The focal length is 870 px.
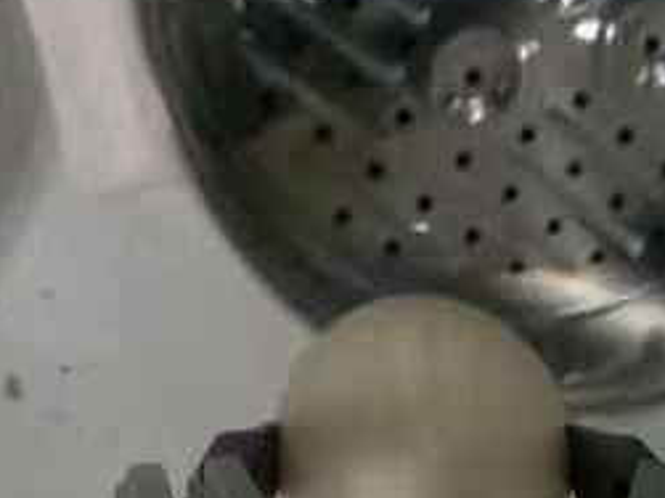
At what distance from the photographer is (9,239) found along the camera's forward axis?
48.1cm

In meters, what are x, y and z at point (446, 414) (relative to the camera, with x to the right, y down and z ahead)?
(0.030, 0.044, 0.228)

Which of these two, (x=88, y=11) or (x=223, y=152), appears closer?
(x=88, y=11)

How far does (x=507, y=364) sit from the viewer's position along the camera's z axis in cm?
23.5

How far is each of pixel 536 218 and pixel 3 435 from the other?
34.4cm

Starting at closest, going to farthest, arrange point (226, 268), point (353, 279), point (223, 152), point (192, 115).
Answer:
point (192, 115) → point (223, 152) → point (353, 279) → point (226, 268)

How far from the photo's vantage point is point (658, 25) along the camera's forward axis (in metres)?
0.329

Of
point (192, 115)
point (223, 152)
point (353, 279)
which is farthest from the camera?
point (353, 279)

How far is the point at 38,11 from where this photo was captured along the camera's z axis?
0.865ft

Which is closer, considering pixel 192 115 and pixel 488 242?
pixel 192 115

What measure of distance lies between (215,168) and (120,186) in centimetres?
3.6

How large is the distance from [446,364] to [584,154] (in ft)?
0.483

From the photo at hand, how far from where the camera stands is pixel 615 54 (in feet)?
1.087

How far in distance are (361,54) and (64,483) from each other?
0.345m

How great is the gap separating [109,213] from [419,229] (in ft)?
0.676

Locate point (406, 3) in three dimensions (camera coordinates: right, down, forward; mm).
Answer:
(28, -90, 318)

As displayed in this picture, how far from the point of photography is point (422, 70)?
1.075ft

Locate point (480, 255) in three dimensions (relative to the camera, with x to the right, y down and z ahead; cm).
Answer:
(6.1, 0.3, 35.3)

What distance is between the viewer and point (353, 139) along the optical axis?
13.15 inches

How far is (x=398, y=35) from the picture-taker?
1.056 feet

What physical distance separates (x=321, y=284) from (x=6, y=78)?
252 mm

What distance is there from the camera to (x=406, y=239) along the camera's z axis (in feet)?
1.144

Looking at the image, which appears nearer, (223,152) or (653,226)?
(223,152)
